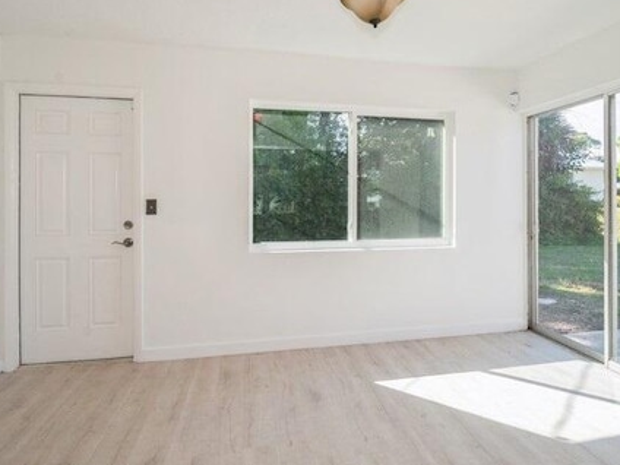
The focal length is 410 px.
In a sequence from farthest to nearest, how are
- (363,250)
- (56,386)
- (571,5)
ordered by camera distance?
1. (363,250)
2. (56,386)
3. (571,5)

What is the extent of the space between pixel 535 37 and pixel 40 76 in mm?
3815

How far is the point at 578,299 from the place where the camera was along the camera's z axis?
3404 millimetres

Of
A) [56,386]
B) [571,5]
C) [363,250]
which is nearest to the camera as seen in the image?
[571,5]

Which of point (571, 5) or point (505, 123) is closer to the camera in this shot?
point (571, 5)

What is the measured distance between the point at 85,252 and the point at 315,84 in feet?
7.62

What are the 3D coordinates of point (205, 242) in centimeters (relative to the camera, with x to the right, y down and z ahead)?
(-85, 6, 340)

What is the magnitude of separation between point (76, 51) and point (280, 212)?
201 centimetres

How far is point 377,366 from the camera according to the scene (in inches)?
126

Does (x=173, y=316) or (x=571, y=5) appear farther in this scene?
(x=173, y=316)

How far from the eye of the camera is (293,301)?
356 centimetres

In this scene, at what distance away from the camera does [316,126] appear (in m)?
3.58

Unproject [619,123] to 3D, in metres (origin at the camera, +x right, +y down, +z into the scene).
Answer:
(2.31, -0.81, 2.85)

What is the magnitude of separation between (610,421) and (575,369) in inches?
29.1

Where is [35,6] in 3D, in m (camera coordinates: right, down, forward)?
(-1.75, -1.46, 2.58)

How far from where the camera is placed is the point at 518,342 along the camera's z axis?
3619 mm

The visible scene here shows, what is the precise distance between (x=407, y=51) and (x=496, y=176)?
1.49 m

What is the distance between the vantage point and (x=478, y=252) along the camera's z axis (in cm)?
384

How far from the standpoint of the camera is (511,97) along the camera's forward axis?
3726 mm

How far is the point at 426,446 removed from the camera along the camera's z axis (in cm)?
220

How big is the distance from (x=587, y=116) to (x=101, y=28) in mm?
3815

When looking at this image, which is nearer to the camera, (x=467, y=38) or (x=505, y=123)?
(x=467, y=38)

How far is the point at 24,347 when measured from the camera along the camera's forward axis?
3.32 metres
